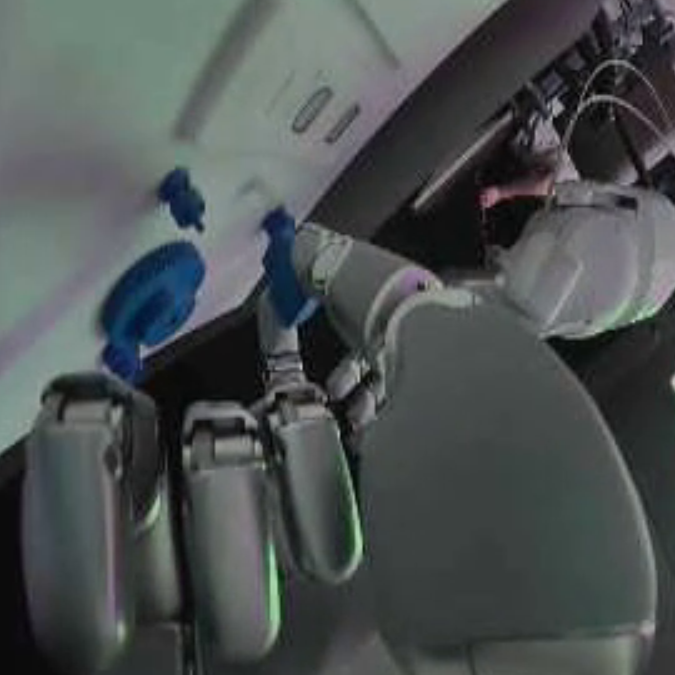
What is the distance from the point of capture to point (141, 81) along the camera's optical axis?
0.257 feet

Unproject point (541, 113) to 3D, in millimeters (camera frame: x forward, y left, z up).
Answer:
(1022, -744, 690)

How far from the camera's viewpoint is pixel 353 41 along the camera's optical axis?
12.5 cm

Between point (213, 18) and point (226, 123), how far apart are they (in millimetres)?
35

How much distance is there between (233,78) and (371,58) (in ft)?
0.263

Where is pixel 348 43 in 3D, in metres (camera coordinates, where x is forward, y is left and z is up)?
(0.124, -0.003, 0.100)

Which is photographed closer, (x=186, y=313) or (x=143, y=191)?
(x=143, y=191)

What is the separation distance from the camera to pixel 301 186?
22.8 cm

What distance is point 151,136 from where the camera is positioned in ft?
0.322

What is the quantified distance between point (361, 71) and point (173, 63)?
9.6 cm

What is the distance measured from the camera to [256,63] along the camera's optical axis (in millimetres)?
98

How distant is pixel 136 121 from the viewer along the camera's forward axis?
88mm

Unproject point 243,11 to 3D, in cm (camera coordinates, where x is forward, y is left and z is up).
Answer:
(8.4, 3.0, 8.0)

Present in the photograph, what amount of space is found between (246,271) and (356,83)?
16.5 centimetres

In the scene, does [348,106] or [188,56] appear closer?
[188,56]

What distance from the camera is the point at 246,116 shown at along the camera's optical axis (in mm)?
117

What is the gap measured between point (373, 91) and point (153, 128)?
0.125 m

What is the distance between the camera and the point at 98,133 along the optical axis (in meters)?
0.080

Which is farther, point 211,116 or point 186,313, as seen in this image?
point 186,313

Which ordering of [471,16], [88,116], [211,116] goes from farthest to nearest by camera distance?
[471,16]
[211,116]
[88,116]

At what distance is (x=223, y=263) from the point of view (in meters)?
0.233

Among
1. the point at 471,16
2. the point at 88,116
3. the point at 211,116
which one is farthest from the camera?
the point at 471,16
